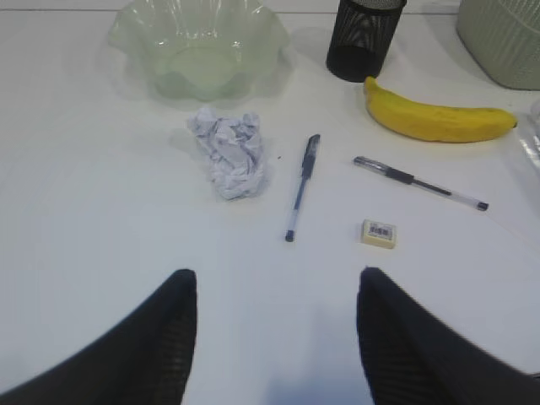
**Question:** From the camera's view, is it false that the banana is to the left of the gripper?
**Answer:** yes

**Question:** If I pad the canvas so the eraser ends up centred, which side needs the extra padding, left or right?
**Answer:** right

